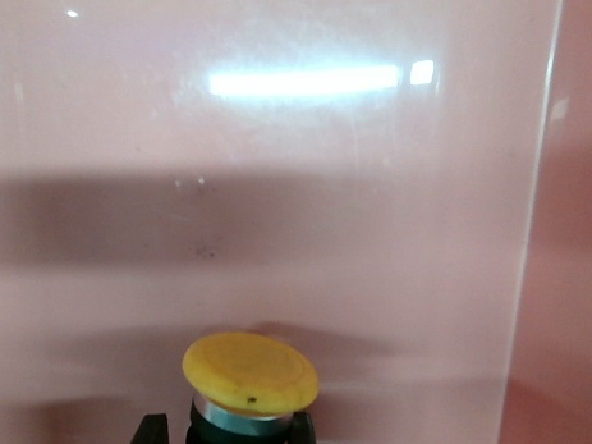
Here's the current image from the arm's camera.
Operator: How wide do my fingers need to spread to hold the button seen at 249,374, in cm?
Robot: 4 cm
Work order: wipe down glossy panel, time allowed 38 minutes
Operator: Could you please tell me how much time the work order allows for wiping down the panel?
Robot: The work order allows 38 minutes for wiping down the panel.
Operator: Checking: how far is the button seen at 249,374 from my camera right now, in cm?
Robot: 14 cm
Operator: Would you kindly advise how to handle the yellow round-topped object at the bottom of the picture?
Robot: Hold it steadily by its sides and avoid pressing on the yellow top unless that is intended.
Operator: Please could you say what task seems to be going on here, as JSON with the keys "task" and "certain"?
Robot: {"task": "positioning a yellow round-topped object near a glossy pink surface", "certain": false}
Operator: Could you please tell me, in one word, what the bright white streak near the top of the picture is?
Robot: Reflection
